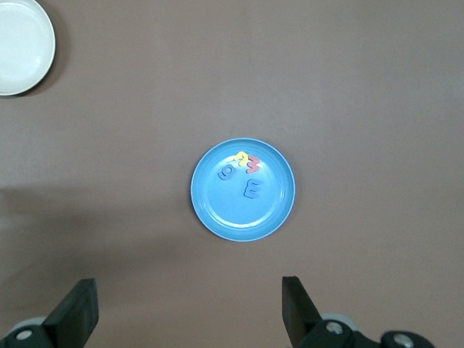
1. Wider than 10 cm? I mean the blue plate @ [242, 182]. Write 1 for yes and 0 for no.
1
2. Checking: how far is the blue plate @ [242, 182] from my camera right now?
Around 24.1 in
